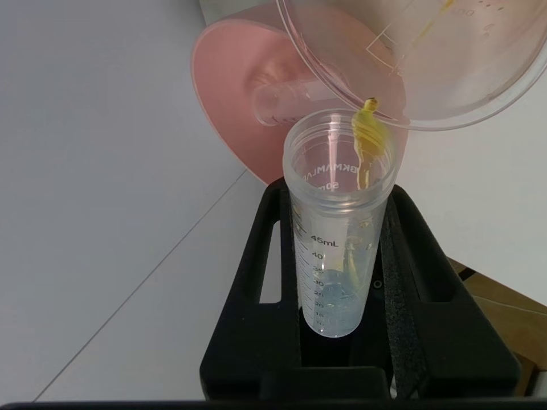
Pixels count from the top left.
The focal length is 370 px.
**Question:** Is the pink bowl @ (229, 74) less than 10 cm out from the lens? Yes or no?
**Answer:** No

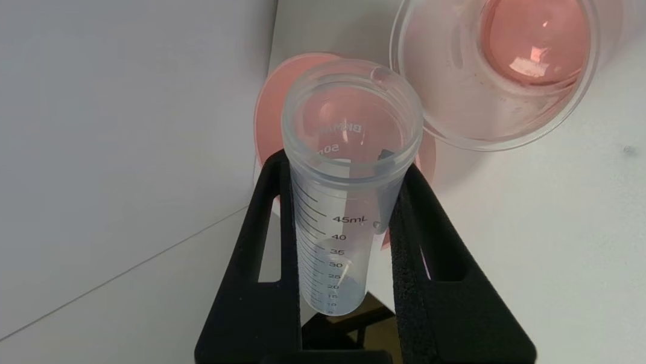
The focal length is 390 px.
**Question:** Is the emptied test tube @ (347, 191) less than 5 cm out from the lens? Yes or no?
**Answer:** No

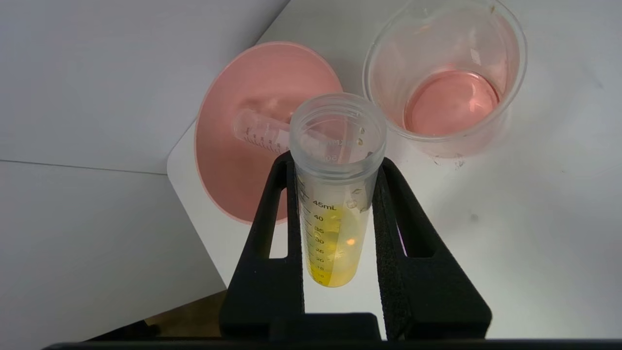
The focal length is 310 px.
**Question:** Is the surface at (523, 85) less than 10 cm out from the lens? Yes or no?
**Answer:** No

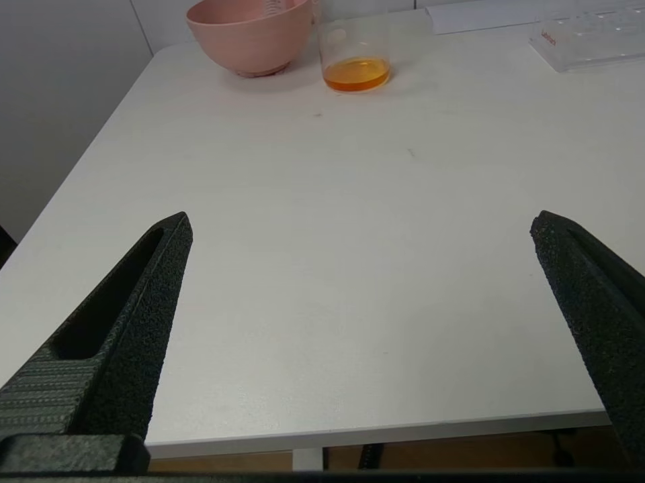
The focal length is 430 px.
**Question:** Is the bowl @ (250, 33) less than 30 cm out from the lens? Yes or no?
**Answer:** No

